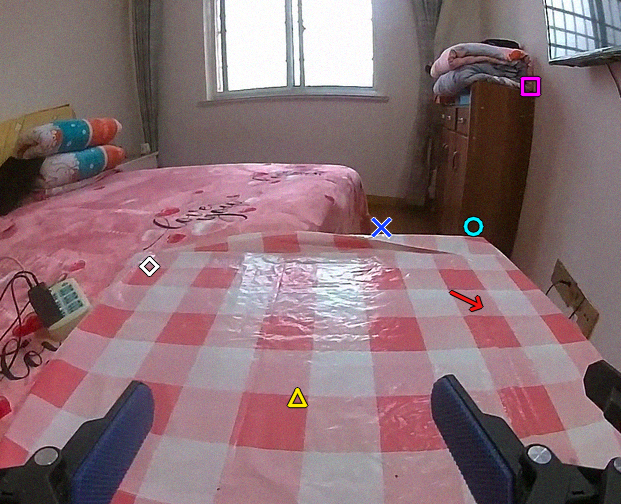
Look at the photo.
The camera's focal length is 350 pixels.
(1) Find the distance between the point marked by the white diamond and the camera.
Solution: 48.1 centimeters.
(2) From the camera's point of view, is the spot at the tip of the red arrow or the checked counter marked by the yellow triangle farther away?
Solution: The spot at the tip of the red arrow.
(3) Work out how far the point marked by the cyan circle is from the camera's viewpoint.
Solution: 147.2 centimeters.
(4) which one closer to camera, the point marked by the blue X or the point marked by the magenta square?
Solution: The point marked by the magenta square.
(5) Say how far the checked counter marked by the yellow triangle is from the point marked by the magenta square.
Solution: 159.3 centimeters.
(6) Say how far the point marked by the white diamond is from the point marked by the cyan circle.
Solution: 140.8 centimeters.
